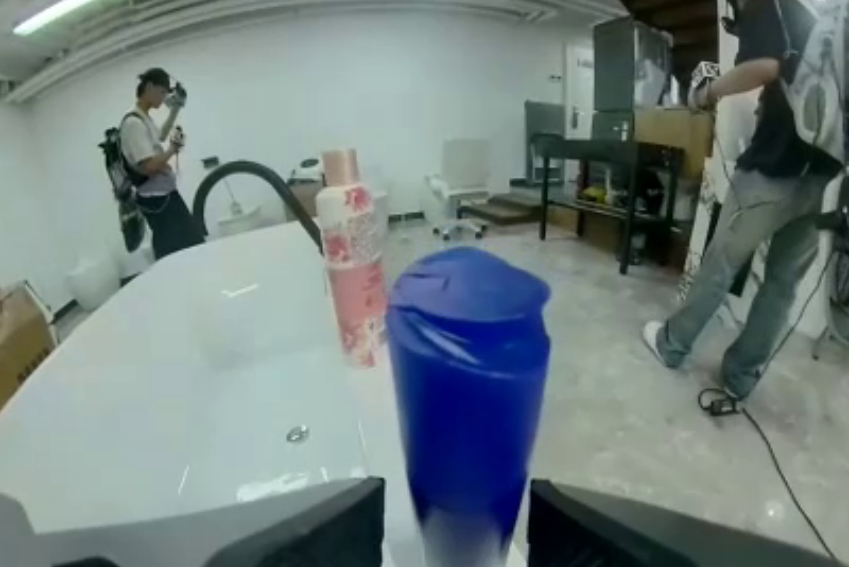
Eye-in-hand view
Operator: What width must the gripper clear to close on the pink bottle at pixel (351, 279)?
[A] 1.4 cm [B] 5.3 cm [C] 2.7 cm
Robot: B
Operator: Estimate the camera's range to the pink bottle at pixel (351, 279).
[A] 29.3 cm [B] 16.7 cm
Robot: A
